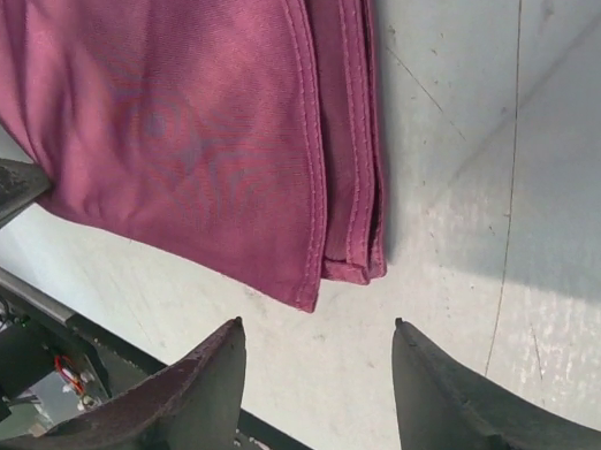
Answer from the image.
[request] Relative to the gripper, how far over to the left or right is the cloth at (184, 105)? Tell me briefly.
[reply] Just about 51 millimeters to the left.
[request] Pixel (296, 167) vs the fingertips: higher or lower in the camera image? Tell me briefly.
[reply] In the camera image, pixel (296, 167) appears higher than the fingertips.
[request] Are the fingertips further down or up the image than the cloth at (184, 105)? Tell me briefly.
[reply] In the image, the fingertips appear further down.
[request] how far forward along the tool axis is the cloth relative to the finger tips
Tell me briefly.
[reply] 89 millimeters ahead.
